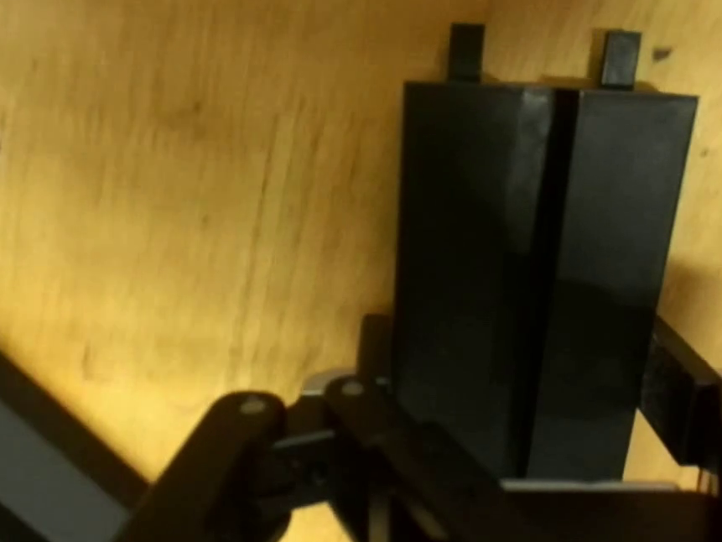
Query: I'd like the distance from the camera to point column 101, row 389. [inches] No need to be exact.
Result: About 7 in.
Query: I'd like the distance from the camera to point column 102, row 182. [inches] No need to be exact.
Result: About 6 in.
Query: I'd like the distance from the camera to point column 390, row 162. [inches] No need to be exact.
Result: About 6 in.
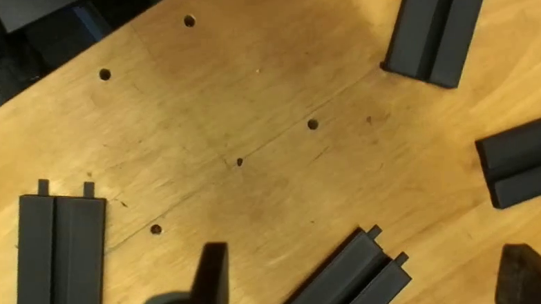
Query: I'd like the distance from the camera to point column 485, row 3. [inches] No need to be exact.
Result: About 18 in.
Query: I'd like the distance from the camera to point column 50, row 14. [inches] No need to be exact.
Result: About 19 in.
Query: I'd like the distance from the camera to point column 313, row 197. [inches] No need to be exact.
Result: About 17 in.
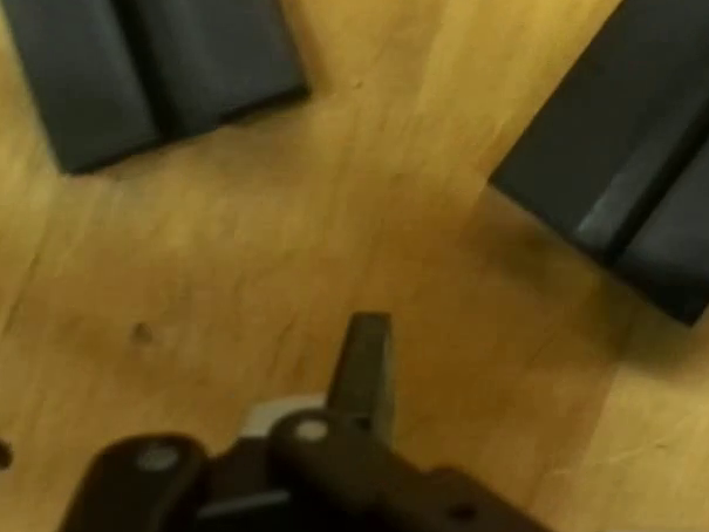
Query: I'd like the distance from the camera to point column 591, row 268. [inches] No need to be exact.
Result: About 9 in.
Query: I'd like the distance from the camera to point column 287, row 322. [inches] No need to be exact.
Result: About 9 in.
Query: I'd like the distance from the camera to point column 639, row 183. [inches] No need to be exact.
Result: About 8 in.
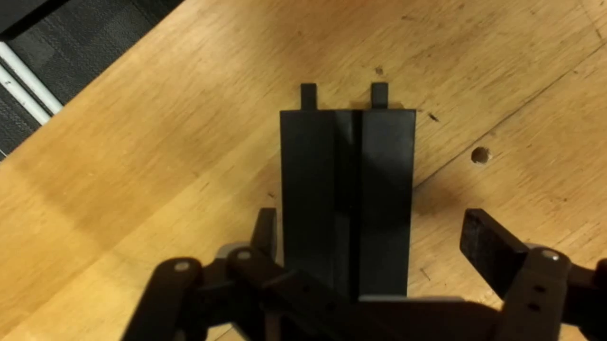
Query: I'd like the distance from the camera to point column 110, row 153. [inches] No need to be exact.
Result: About 7 in.
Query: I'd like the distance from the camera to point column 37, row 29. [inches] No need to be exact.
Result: About 38 in.
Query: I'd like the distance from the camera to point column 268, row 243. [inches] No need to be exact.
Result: About 5 in.
